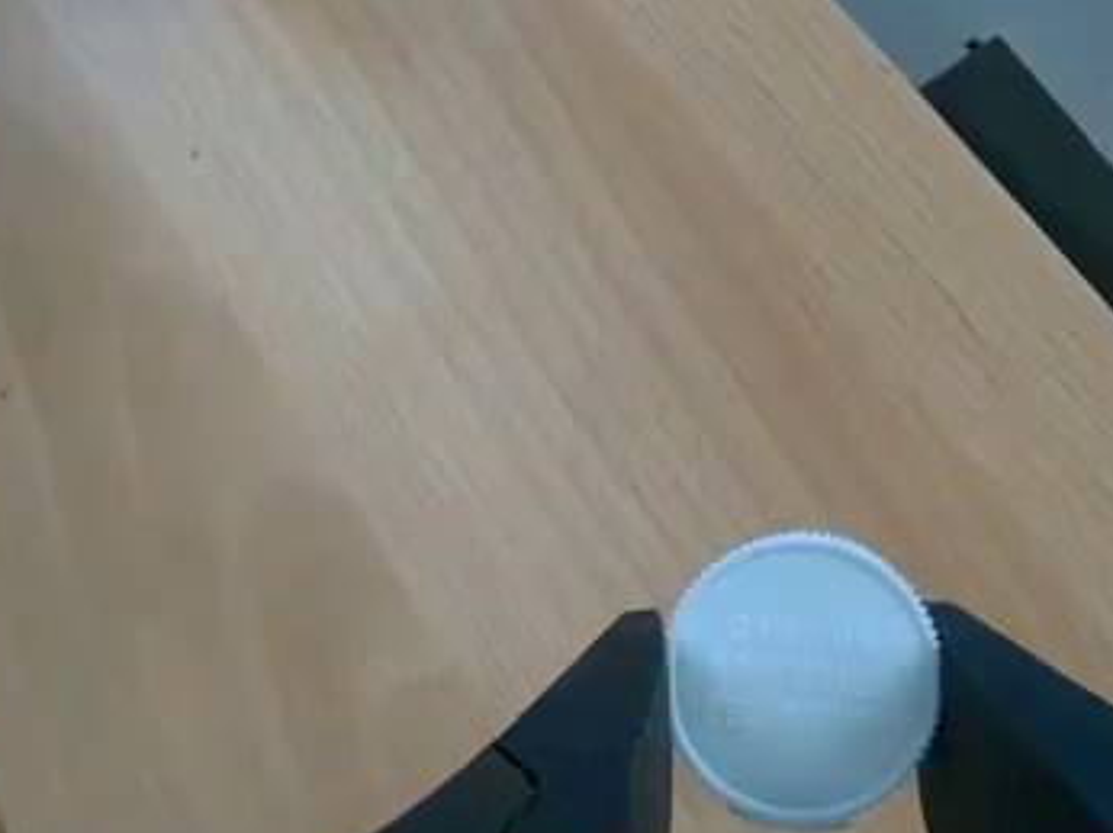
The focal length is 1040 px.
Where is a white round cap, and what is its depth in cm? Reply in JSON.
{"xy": [799, 628], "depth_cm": 9.7}
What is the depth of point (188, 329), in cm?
18.2
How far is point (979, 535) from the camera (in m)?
0.16
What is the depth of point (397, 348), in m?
0.18
